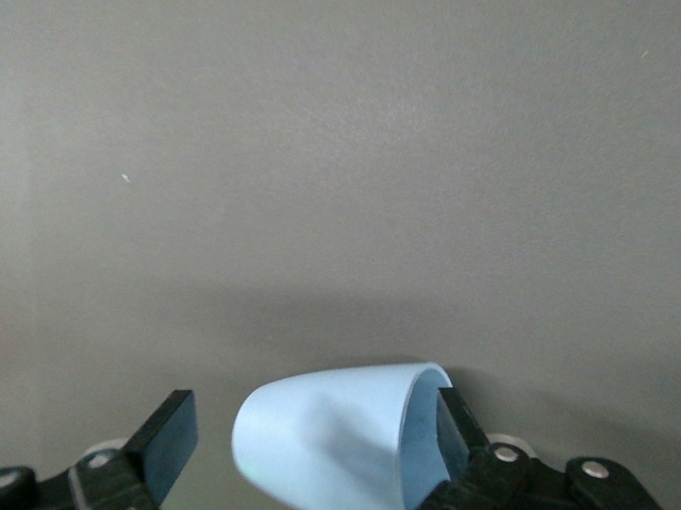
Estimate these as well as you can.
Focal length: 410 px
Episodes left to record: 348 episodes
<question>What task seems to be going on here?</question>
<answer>Picking up or moving a cup</answer>
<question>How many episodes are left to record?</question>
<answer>There are 348 episodes left to record.</answer>
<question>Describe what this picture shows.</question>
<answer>A light blue cup lies on its side on a plain grey surface, with one of a gripper's two dark fingers reaching into its open end.</answer>
<question>Guess how far the cup near <329, 435> is from the lens. Answer in cm.</question>
<answer>16.9 cm</answer>
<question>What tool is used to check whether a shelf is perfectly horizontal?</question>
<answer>A spirit level</answer>
<question>What distance is the point at <607, 143> from the camera at, in cm?</question>
<answer>18.3 cm</answer>
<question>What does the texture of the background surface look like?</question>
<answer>It is a mostly plain grey surface with a fine grain and a couple of tiny pale specks.</answer>
<question>From this vantage point, how far off is the point at <84, 298>, in cm?</question>
<answer>36.5 cm</answer>
